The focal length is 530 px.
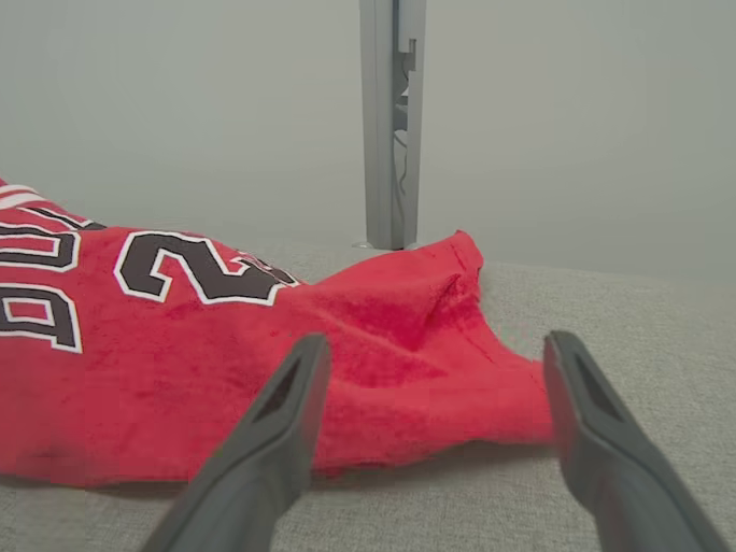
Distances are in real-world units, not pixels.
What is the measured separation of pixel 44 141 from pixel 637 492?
0.911m

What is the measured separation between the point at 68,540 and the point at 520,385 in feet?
0.607

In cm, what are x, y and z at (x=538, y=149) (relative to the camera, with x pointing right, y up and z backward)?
(21.0, 15.7, -63.9)

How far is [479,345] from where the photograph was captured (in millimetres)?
294

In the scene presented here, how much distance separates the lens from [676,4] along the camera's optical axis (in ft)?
1.717

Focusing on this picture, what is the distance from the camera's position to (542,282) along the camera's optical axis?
39.1 cm

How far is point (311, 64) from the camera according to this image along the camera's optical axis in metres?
0.651

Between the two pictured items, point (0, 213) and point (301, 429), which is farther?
point (0, 213)

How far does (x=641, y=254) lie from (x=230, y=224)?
1.850ft

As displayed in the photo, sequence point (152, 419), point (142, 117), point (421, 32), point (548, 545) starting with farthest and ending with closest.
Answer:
point (142, 117) > point (421, 32) > point (152, 419) > point (548, 545)

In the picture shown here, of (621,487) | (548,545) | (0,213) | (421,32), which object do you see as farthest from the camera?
(421,32)

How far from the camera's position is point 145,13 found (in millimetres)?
668

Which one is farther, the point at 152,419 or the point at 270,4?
the point at 270,4

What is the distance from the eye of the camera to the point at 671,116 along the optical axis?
578 mm

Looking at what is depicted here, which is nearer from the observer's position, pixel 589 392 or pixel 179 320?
pixel 589 392

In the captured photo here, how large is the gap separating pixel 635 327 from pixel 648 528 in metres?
0.300

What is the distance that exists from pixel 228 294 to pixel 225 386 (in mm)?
38

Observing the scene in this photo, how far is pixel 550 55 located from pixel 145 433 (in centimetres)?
56.4

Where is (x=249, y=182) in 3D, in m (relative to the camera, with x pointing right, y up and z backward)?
(-0.162, 0.129, -0.753)

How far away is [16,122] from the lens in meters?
0.794

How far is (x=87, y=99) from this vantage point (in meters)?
0.747

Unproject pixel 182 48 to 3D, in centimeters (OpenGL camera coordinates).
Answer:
(-23.0, 28.2, -67.9)

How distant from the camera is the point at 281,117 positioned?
0.694m
